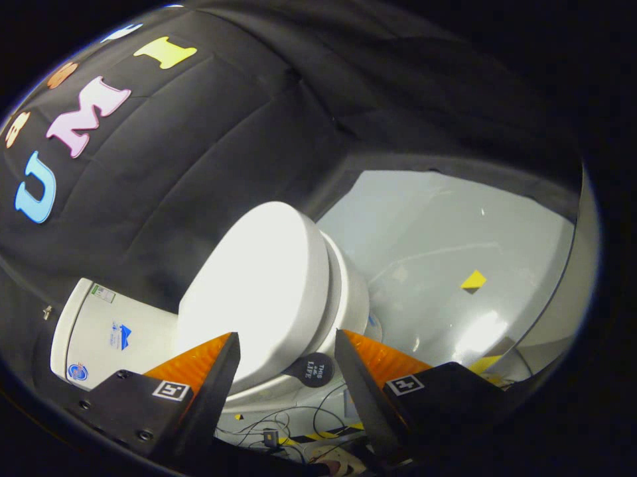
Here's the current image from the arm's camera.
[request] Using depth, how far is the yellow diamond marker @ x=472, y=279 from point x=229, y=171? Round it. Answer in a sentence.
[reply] The 3D distance between the yellow diamond marker @ x=472, y=279 and point x=229, y=171 comes to 0.86 m.
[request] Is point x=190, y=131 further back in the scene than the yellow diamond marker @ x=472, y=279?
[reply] yes
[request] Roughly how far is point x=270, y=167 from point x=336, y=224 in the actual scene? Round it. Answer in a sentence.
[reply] The real-world distance between point x=270, y=167 and point x=336, y=224 is approximately 0.36 m.
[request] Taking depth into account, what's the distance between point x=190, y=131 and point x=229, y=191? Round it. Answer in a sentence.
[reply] The estimated distance from point x=229, y=191 to point x=190, y=131 is 0.31 m.
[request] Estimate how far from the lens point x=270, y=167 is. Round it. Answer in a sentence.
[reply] The depth at point x=270, y=167 is 0.79 m.
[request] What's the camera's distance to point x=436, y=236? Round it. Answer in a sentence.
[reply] From the viewpoint of this photo, point x=436, y=236 is 0.56 m away.
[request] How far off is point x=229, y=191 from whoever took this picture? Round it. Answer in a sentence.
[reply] In camera coordinates, point x=229, y=191 has a depth of 0.75 m.
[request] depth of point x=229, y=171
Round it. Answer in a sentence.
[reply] Seen from the camera, point x=229, y=171 lies at a depth of 0.71 m.
